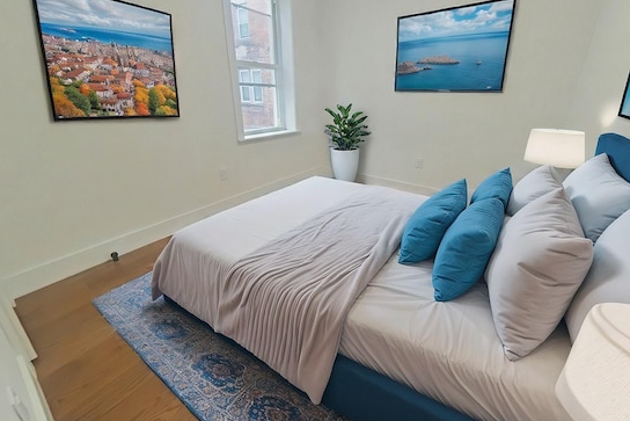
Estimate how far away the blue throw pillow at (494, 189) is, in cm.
143.1
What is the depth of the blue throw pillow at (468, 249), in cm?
102.7
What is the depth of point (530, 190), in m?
1.354
